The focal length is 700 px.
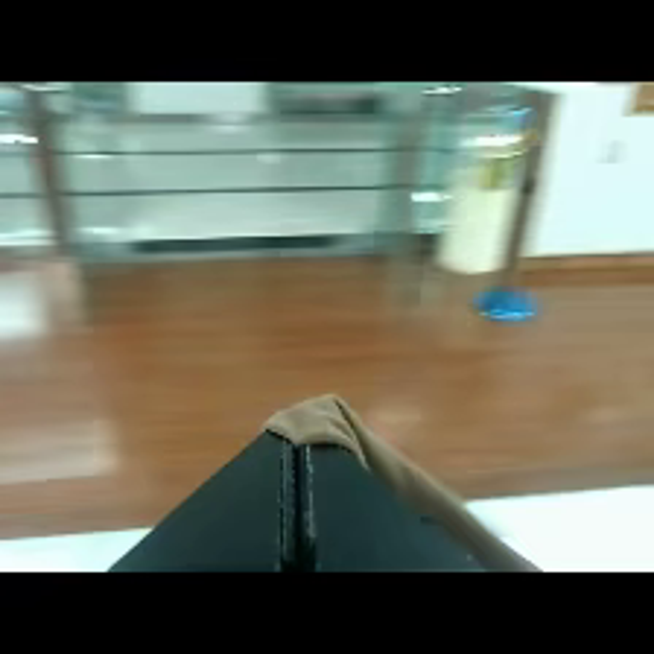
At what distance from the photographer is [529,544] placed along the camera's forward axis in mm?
903

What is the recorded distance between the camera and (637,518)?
947 mm

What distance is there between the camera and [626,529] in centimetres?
92.9

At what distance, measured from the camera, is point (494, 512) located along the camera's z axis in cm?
95.0

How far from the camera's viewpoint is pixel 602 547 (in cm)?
90.3
